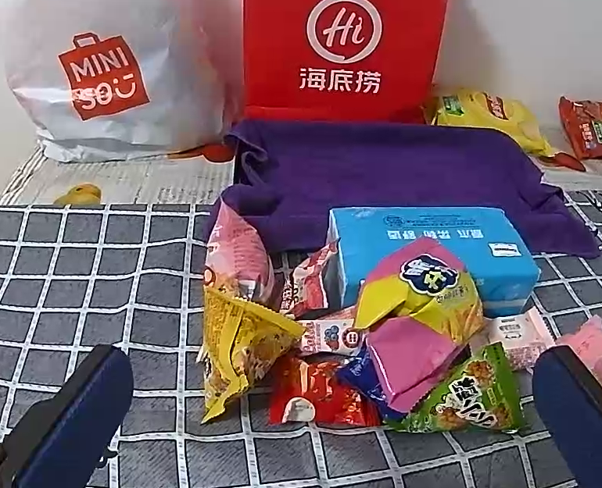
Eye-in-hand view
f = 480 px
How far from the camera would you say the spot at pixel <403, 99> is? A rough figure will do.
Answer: The spot at pixel <403, 99> is at a depth of 55 cm.
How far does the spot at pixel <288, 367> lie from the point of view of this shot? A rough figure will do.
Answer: The spot at pixel <288, 367> has a depth from the camera of 30 cm.
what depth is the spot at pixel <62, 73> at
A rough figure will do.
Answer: The distance from the camera to the spot at pixel <62, 73> is 47 cm.
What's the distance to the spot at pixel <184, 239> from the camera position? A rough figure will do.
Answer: Relative to the camera, the spot at pixel <184, 239> sits at a depth of 42 cm.
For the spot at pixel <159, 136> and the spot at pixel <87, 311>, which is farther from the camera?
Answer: When the spot at pixel <159, 136> and the spot at pixel <87, 311> are compared by camera distance, the farther is the spot at pixel <159, 136>.
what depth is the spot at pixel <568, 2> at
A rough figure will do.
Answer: The camera sees the spot at pixel <568, 2> at a depth of 57 cm.
